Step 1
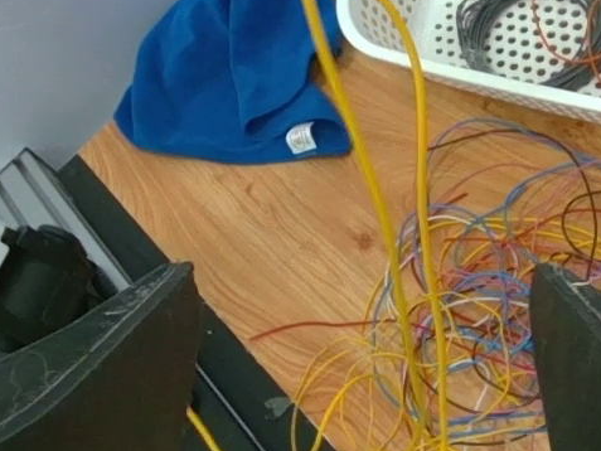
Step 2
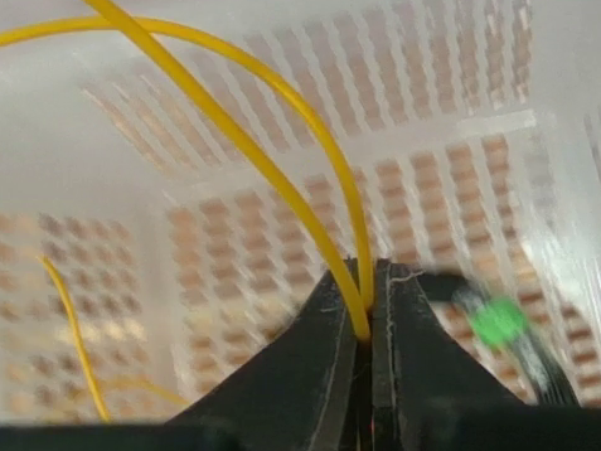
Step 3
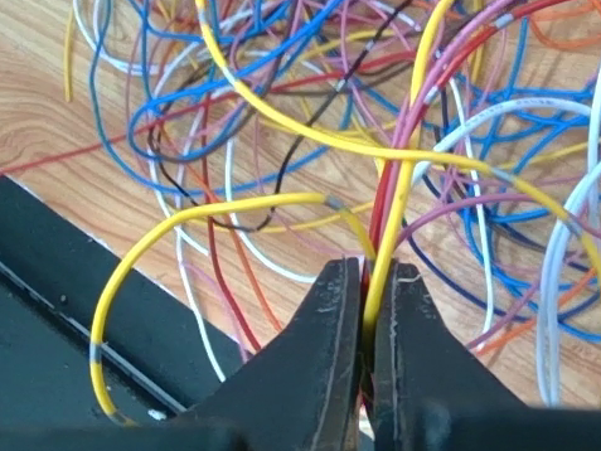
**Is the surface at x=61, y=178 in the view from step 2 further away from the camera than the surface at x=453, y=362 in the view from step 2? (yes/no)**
Yes.

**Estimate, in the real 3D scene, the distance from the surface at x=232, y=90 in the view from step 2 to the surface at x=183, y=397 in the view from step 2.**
23.0 cm.

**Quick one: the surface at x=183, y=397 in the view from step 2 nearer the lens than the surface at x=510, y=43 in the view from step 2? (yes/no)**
Yes.

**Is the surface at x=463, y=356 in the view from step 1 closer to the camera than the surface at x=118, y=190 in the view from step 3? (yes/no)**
No.

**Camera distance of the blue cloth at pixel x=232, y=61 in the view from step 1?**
74.3 cm.

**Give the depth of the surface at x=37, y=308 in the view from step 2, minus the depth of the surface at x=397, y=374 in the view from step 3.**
20.7 cm.

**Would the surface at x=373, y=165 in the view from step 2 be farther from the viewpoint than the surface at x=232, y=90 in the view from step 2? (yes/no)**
Yes.

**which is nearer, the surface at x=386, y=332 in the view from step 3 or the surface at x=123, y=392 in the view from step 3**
The surface at x=386, y=332 in the view from step 3.

